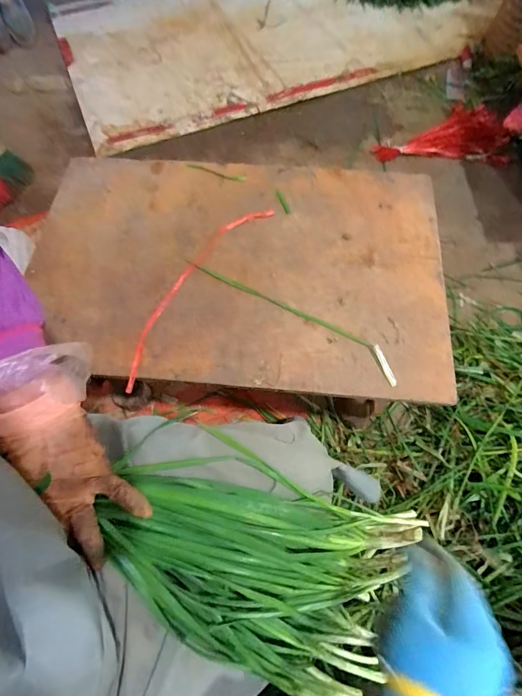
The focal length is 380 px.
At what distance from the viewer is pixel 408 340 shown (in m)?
0.518

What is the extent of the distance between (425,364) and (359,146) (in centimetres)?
92.6

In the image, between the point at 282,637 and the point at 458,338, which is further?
the point at 458,338

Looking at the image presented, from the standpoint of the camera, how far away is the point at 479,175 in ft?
3.595

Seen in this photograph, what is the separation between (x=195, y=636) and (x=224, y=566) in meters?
0.065

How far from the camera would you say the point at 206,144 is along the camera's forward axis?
128.1 cm

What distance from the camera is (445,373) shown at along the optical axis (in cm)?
49.0

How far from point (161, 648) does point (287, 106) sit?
4.856ft

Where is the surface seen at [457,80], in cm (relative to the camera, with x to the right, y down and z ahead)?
(71.1, -96.8, 136.3)

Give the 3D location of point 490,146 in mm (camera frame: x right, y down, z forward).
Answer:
(698, -612, 1148)

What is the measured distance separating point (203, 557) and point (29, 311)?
248 millimetres

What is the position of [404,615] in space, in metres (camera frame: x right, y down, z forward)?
(0.097, 0.180, 0.254)

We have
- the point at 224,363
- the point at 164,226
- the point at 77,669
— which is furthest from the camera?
the point at 164,226

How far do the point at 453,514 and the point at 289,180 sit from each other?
64.0 centimetres

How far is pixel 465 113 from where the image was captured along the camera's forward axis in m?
1.182

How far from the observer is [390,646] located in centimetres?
24.2

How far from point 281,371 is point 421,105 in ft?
4.182

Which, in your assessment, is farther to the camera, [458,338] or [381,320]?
[458,338]

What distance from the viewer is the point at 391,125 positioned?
120.5 cm

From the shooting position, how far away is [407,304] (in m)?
0.539

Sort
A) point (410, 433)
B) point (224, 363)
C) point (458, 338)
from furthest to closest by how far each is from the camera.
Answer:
point (458, 338), point (410, 433), point (224, 363)

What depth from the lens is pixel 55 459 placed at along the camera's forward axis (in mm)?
289
